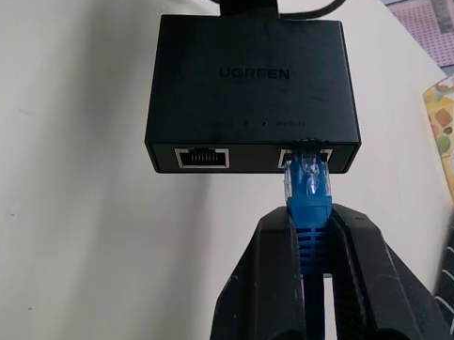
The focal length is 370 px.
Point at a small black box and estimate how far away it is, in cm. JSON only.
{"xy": [251, 89], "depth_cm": 11.1}
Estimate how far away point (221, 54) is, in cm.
11.6
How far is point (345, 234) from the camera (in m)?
0.081
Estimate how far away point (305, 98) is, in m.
0.111
